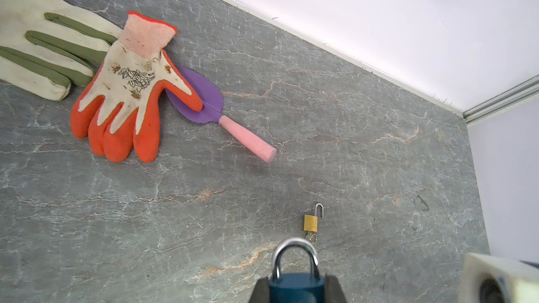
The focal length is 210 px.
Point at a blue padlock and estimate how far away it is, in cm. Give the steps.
Position in the image: (295, 289)
Opposite edges: (269, 289), (323, 291)
Apparent size = √((323 − 269)² + (291 − 289)²) = 54 px
True size ≈ 2.2 cm
Depth = focal length × true size / apparent size = 210 × 2.2 / 54 = 8.6 cm
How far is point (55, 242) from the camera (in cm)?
23.9
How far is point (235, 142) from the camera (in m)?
0.35
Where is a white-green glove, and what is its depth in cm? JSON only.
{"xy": [49, 37], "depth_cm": 27.7}
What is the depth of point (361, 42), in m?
0.50
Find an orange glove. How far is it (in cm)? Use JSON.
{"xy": [115, 113], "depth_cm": 27.5}
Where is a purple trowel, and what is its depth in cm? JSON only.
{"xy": [210, 114], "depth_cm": 34.1}
